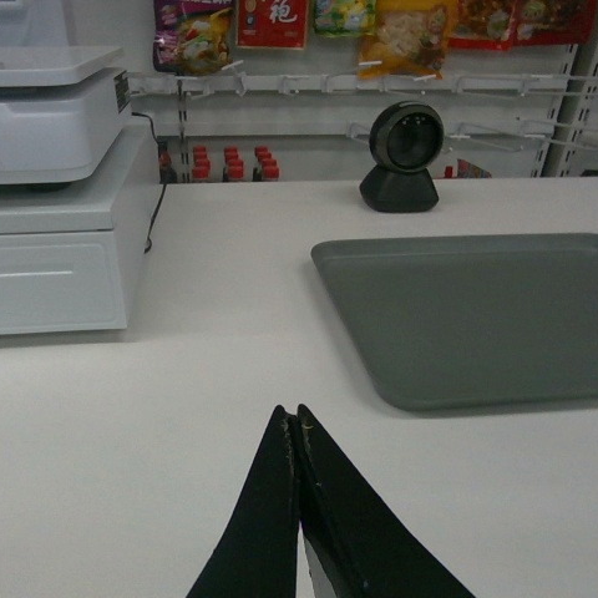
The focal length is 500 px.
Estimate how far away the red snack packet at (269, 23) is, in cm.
105.9
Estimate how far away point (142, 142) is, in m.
0.547
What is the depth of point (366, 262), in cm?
52.2
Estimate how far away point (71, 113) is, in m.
0.332
